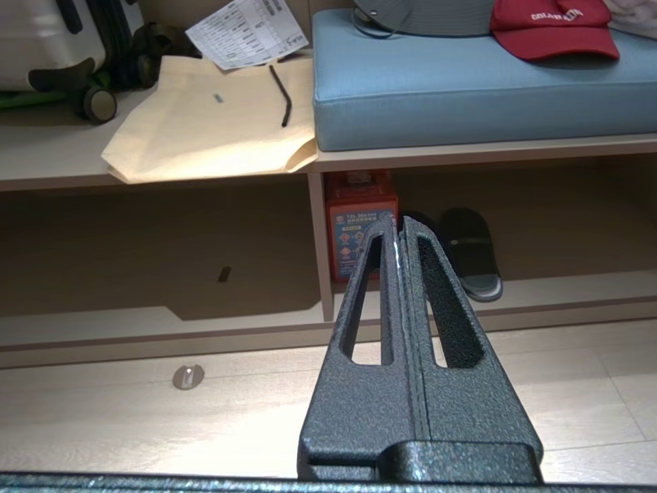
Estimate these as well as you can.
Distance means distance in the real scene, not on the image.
The Euclidean distance from the spot at pixel (152, 445) to the spot at pixel (228, 194) measures 0.636 m.
From the look of it, the spot at pixel (152, 445) is 0.787 m from the camera.
Out of the spot at pixel (228, 194) and the spot at pixel (313, 332), closest to the camera is the spot at pixel (313, 332).
The distance from the camera to the spot at pixel (387, 207) is 0.823 m.
The spot at pixel (270, 211) appears at a camera distance of 1.132 m.
